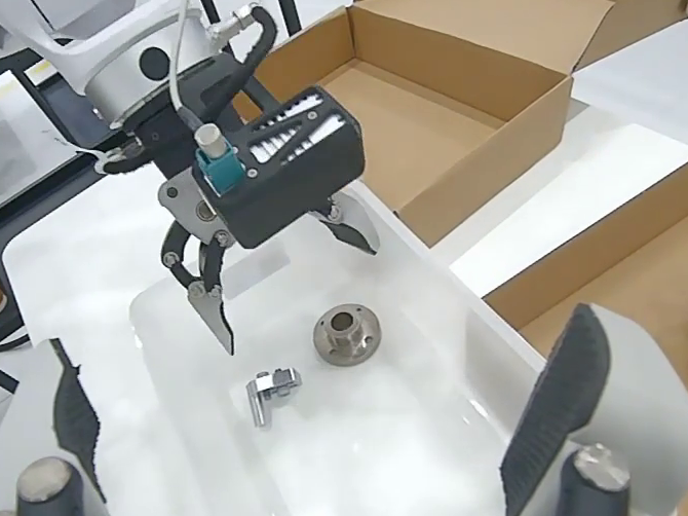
In this photo, the way the tray at (409, 485) must go, left or right, to reach the bracket at (266, 384) is left.
Vertical direction in the photo, the flange at (346, 337) to the tray at (409, 485): down.
The tray at (409, 485) is the target; the vertical direction the bracket at (266, 384) needs to travel in the image is down.
